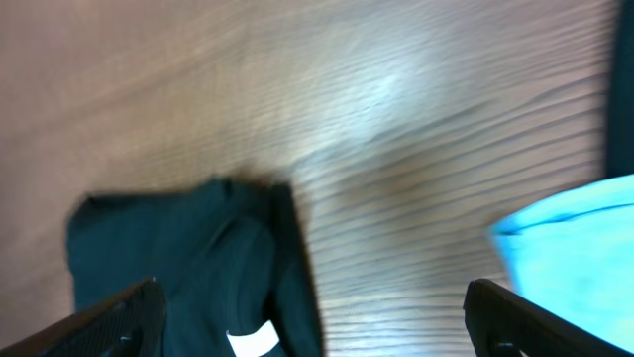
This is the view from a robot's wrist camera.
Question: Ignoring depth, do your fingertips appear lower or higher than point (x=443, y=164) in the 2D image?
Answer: lower

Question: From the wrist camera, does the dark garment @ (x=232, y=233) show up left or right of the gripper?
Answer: left

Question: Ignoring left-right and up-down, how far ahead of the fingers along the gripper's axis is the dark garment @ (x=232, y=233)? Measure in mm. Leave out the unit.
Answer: 114

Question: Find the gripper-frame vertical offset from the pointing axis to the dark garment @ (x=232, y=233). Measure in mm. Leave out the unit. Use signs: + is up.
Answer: -57

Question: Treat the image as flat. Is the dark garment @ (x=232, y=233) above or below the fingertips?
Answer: above

